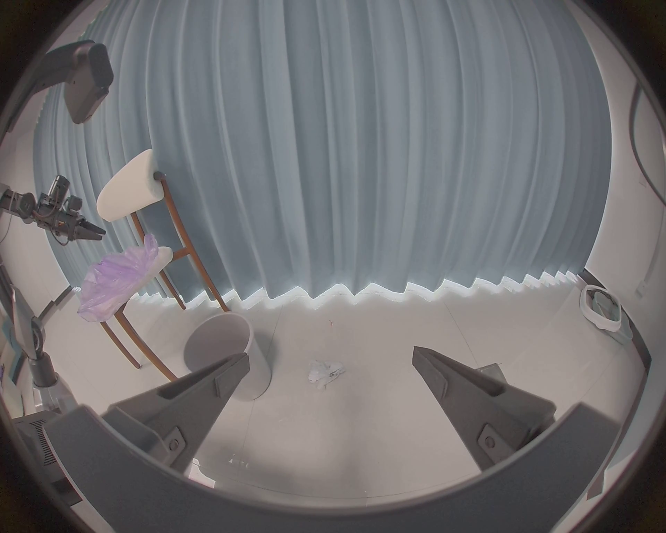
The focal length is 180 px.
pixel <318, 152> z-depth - 56.8 cm
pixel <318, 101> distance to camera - 47.2 cm
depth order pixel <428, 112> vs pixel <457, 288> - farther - Pixel <457, 288>
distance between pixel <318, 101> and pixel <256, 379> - 90.1 cm
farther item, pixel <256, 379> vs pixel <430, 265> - Pixel <430, 265>
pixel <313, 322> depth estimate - 77.1 cm
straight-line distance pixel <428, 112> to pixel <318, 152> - 40.8 cm
